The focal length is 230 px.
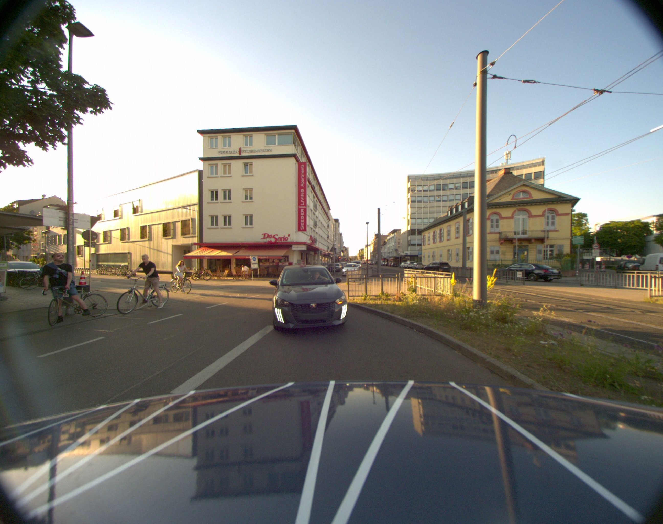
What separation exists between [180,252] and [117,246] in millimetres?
14266

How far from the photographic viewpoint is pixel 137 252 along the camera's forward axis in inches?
1276

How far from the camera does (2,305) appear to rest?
8808mm

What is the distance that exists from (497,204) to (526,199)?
3.27 meters

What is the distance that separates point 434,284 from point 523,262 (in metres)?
26.2

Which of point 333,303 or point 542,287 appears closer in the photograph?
point 333,303

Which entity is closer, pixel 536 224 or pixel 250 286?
pixel 250 286

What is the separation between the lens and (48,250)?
5055cm

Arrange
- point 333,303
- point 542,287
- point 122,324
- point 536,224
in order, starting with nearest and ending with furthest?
1. point 333,303
2. point 122,324
3. point 542,287
4. point 536,224

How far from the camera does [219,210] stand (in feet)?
83.5

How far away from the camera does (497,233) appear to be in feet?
99.6

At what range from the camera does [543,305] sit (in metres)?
8.28

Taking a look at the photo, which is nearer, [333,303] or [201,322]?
[333,303]

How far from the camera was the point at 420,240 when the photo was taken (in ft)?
226

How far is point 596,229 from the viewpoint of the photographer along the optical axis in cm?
7939

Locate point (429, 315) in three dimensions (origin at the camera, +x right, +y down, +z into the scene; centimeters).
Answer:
(257, 136, 622)

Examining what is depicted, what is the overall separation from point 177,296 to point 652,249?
114354 mm

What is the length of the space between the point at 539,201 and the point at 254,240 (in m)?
34.1

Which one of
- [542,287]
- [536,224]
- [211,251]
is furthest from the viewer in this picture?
[536,224]

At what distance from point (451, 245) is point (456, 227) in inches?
131

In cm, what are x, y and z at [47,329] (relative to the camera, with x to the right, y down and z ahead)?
(-700, 158, 572)

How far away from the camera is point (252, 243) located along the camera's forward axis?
23539mm

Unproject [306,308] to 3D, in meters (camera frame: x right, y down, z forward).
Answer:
(-0.54, 0.89, 4.79)
